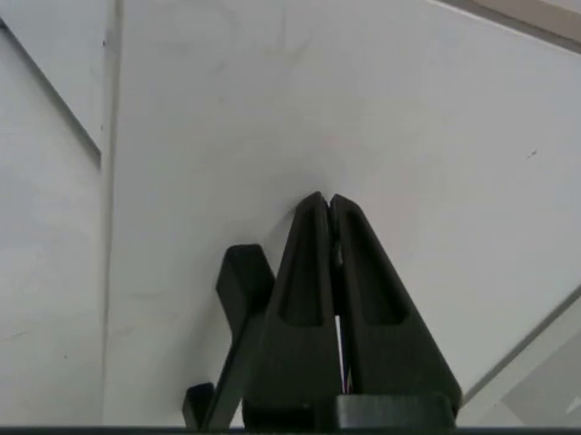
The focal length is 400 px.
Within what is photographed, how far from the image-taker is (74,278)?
874 mm

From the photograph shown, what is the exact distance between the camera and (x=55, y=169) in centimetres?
112.1

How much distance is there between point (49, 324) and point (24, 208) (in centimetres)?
36.6

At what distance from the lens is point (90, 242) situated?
37.33 inches

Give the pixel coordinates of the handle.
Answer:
(233, 301)

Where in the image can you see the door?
[424,157]

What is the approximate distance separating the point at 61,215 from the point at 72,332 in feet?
1.17

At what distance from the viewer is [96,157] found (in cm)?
120.9

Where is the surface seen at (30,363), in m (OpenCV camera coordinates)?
(-0.465, 0.262, 0.714)

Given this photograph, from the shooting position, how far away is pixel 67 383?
2.302ft

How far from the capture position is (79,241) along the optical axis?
0.96 metres

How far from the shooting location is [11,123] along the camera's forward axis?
3.939 ft

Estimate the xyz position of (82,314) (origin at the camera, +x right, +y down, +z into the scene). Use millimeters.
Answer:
(-424, 199, 813)

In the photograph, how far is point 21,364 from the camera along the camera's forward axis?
2.321 ft

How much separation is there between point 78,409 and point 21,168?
72.4 cm
